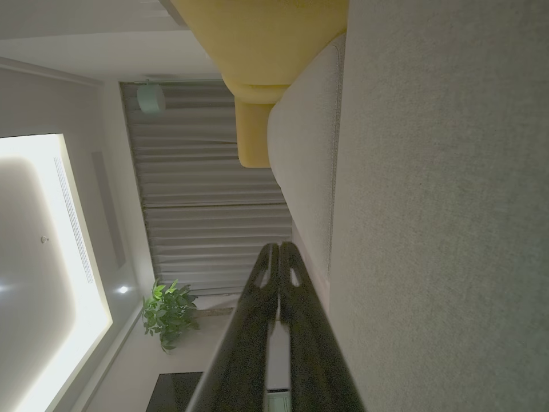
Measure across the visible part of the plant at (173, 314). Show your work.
Real span ≈ 61.8 cm
Endpoints: (143, 318), (194, 312)
Apparent span = √((194 - 143)² + (318 - 312)²) = 51 px
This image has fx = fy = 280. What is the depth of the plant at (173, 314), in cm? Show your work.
Depth = focal length · real span / apparent span = 280 · 61.8 / 51 = 339.3 cm
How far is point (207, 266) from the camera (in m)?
4.28
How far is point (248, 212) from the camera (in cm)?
404.0
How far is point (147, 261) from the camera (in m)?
4.04
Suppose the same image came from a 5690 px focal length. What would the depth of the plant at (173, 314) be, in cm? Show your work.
Depth = focal length · real span / apparent span = 5690 · 61.8 / 51 = 6894.9 cm
